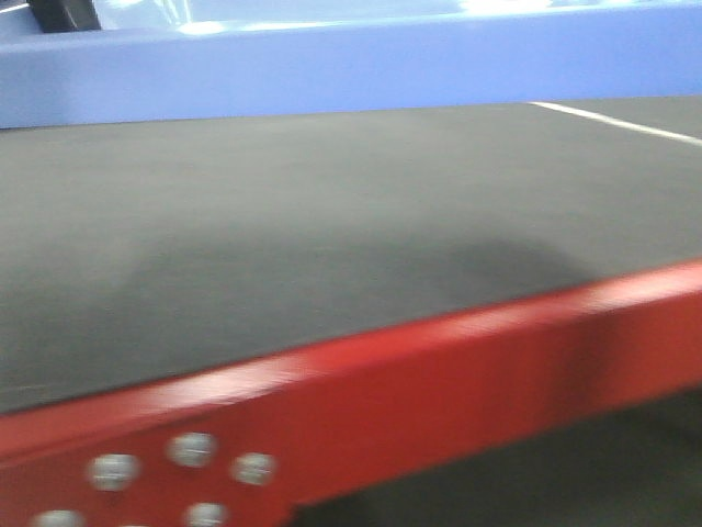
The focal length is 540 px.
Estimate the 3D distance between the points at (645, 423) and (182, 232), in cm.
130.7
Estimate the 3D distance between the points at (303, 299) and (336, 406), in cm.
9.1
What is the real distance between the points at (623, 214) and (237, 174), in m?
0.468
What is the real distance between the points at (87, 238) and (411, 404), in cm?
34.9
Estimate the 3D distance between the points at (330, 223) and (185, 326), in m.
0.214
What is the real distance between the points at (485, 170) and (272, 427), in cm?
48.1
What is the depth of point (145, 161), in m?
0.783
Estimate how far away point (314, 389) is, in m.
0.320
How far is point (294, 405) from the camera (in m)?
0.319
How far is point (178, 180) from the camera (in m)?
0.696
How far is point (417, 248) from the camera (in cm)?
47.0
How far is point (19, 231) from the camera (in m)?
0.530
